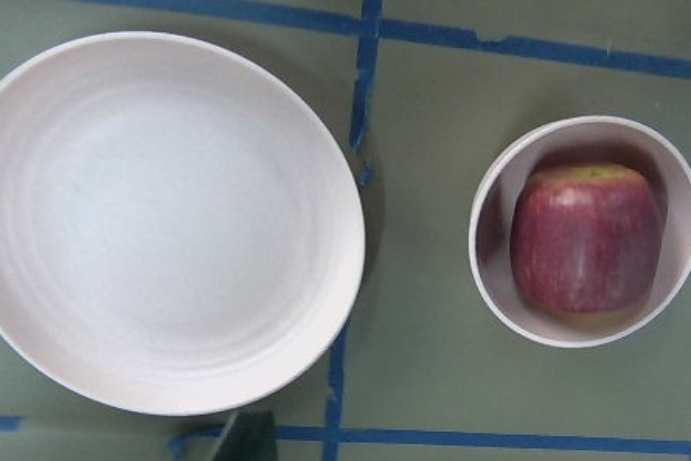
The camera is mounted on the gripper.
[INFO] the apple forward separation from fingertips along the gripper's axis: 197 mm
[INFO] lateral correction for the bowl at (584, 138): right
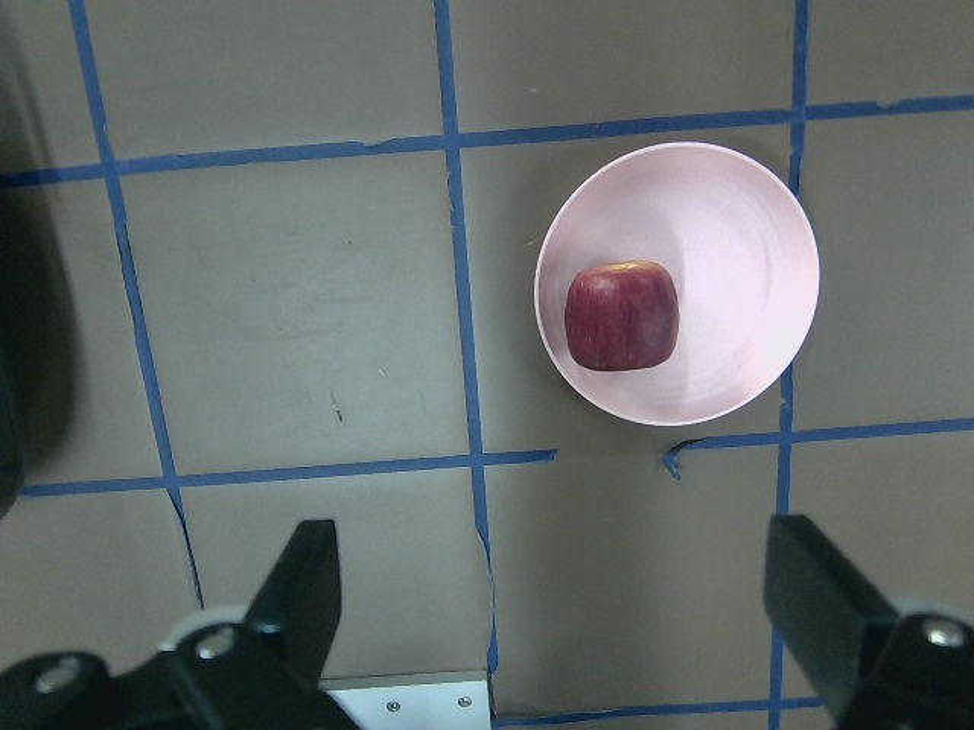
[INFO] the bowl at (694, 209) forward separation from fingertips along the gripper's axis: 363 mm
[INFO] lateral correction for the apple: right
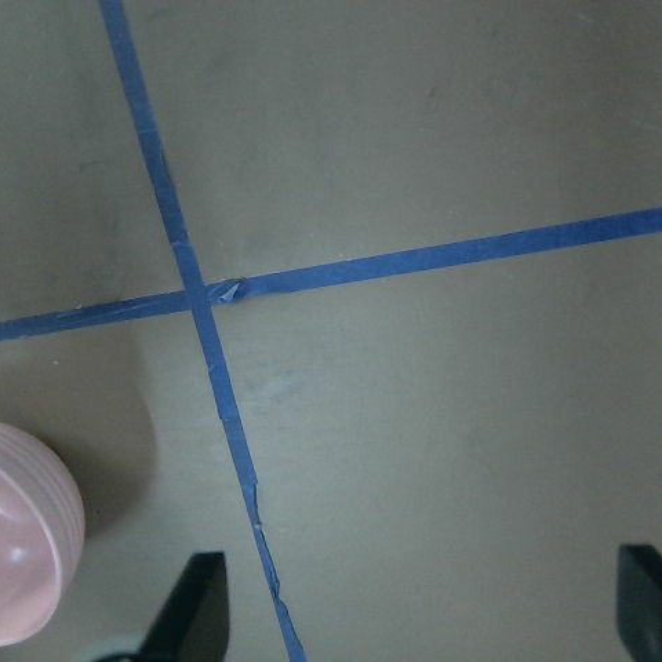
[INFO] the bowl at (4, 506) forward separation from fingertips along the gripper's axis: 186 mm
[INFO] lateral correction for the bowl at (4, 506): left
